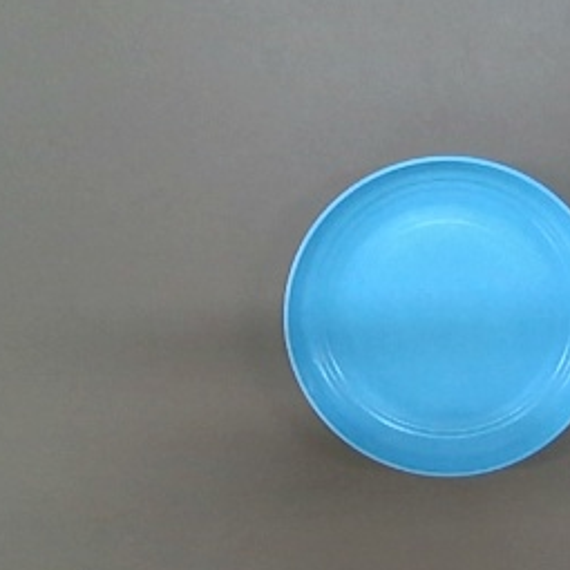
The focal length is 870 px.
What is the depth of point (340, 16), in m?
0.521
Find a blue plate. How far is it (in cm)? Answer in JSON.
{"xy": [450, 291], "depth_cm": 53.7}
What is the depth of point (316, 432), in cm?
56.0
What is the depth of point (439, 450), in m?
0.541
